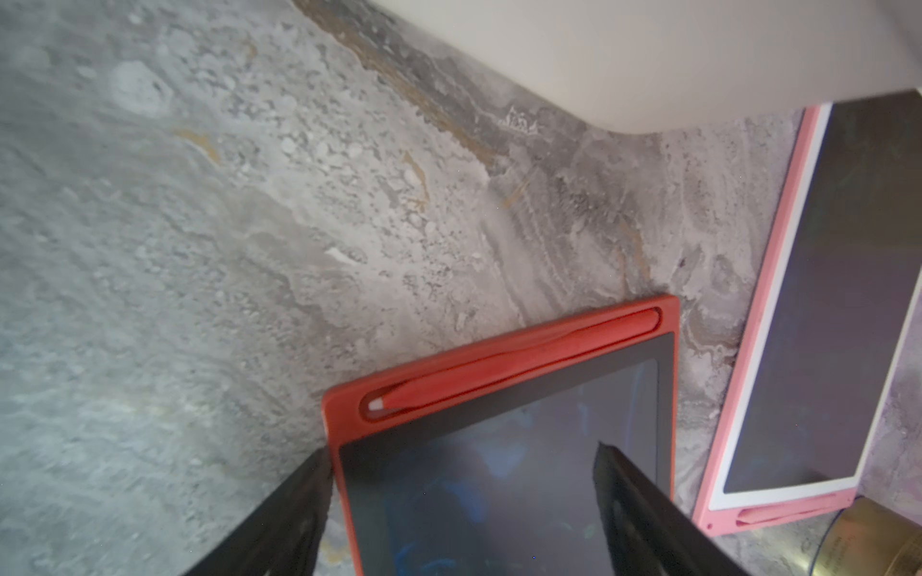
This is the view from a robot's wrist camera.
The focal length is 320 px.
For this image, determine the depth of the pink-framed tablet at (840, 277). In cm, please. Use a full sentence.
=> The scene depth at the pink-framed tablet at (840, 277) is 18.8 centimetres.
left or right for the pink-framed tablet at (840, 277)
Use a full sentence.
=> In the photo, the pink-framed tablet at (840, 277) is found to the right of the gripper.
